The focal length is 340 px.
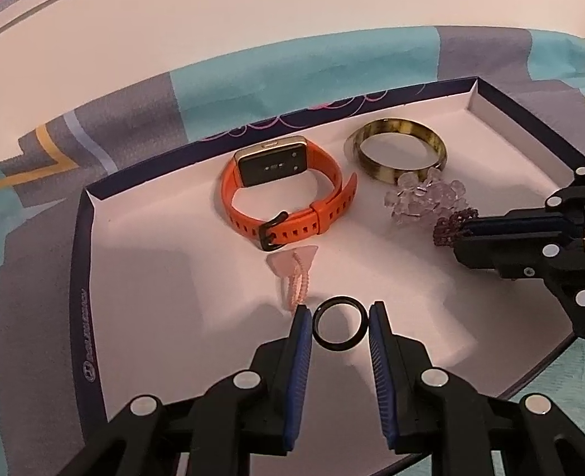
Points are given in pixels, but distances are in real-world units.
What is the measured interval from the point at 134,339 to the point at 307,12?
270 millimetres

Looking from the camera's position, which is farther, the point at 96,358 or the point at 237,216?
the point at 237,216

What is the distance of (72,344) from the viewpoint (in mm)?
118

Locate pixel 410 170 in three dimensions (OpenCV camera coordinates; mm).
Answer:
(68, -39, 188)

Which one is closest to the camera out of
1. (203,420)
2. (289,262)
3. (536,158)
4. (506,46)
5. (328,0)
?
(203,420)

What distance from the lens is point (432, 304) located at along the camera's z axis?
14.7 cm

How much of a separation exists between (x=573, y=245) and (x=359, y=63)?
0.786 feet

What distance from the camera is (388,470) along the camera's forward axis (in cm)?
8.3

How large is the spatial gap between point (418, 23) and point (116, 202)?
1.030 feet

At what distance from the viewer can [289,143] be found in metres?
0.191

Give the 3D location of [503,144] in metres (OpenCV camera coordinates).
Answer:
(0.158, -0.071, 0.216)

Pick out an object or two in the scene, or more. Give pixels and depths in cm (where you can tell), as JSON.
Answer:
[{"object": "white tray", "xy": [156, 269], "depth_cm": 17.4}, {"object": "clear crystal bracelet", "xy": [420, 198]}, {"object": "pink charm", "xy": [295, 270], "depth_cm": 15.9}, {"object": "black ring", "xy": [340, 345]}, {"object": "tortoiseshell bangle", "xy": [393, 151]}, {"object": "orange watch", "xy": [278, 196], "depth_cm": 19.8}]

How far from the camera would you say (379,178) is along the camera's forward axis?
0.197 m

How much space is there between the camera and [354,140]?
21.4 cm

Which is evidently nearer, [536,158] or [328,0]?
[536,158]

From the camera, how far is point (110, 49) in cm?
20.9

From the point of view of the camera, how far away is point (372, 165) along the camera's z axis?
0.197 m

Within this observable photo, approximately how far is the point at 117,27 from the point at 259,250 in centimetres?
20.3
